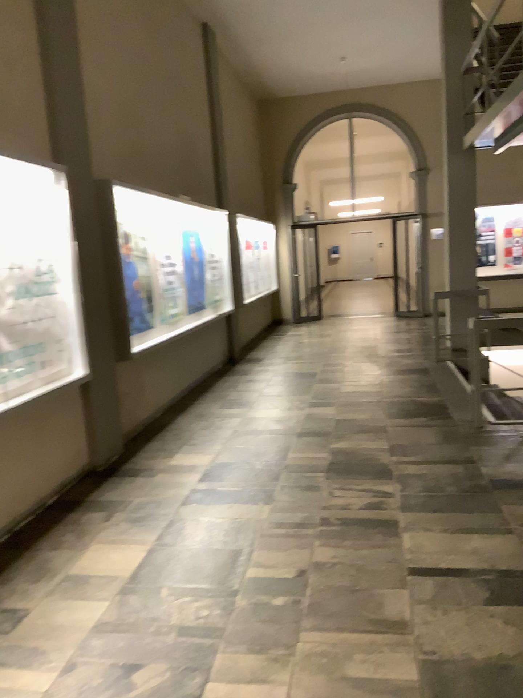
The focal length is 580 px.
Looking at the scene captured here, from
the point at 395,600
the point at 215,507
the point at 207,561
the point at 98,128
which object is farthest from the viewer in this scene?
the point at 98,128

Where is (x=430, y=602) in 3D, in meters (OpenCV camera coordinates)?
(0.73, 1.12, 2.50)

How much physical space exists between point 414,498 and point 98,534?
1.88 meters

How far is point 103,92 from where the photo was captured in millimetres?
4574

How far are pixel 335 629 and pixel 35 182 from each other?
3.09 meters

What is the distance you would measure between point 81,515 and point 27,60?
9.93ft

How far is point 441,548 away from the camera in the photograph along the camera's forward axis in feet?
9.62

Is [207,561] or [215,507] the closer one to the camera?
[207,561]

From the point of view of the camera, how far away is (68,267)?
13.5 feet

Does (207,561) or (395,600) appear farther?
(207,561)

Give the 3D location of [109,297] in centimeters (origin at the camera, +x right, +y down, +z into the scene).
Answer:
(-118, -34, 453)

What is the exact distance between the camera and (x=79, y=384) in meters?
4.25

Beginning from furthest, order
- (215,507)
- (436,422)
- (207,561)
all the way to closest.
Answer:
(436,422), (215,507), (207,561)

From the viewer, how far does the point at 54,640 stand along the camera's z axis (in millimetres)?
2420

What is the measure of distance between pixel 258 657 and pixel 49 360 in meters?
2.43

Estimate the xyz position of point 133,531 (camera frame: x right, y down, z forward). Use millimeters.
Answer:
(-735, 1102, 3373)

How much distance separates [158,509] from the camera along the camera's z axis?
365 centimetres

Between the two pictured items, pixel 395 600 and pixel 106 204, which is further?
pixel 106 204

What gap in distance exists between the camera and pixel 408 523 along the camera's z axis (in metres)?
3.21

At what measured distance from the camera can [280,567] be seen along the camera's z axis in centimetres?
286

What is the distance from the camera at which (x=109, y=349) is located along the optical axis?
4516 millimetres

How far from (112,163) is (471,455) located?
352 cm

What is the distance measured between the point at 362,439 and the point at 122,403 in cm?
195
